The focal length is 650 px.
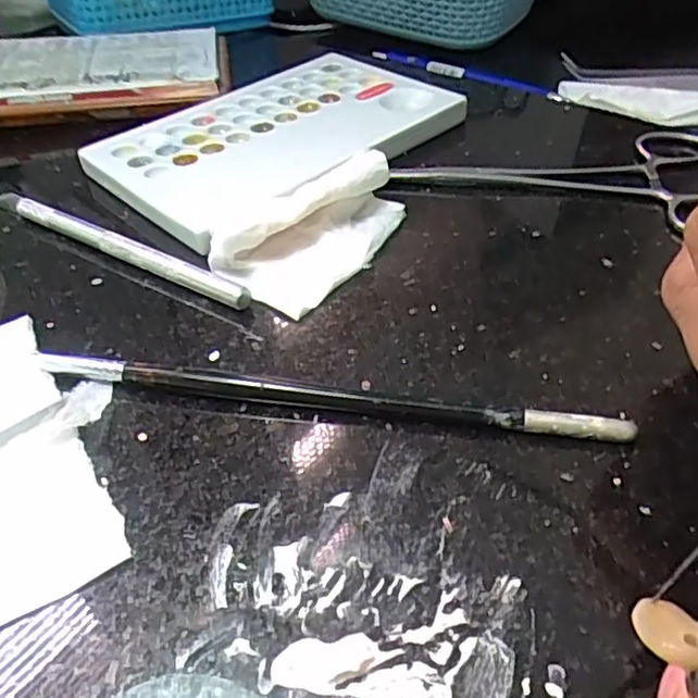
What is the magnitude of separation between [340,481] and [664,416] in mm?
89

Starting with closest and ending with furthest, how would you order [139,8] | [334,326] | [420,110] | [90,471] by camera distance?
[90,471], [334,326], [420,110], [139,8]

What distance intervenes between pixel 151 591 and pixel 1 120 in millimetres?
274

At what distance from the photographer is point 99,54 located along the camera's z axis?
1.181 feet

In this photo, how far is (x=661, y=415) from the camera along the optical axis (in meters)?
0.177

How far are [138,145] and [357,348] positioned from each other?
0.156m

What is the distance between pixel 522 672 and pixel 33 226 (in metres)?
0.235

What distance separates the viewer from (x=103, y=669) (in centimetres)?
13.4

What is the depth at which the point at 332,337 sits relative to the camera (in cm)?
20.5

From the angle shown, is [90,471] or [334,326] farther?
[334,326]

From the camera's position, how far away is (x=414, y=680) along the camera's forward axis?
0.131 meters

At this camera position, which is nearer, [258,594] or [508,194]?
[258,594]

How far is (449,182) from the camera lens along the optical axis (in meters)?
0.269

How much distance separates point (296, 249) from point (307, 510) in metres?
0.112

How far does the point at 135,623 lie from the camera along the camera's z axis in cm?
14.1

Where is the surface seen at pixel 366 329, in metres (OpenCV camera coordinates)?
(0.006, -0.006, 0.208)

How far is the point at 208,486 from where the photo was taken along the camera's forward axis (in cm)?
16.7

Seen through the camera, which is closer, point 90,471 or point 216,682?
point 216,682

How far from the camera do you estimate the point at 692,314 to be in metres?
0.140

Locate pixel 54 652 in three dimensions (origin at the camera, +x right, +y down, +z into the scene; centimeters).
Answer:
(-6.2, 6.4, 13.7)

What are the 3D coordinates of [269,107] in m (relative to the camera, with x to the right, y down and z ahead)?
(-0.038, -0.115, 0.312)

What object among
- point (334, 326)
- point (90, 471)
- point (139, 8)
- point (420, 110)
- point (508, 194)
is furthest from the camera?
point (139, 8)

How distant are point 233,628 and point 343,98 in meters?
0.252
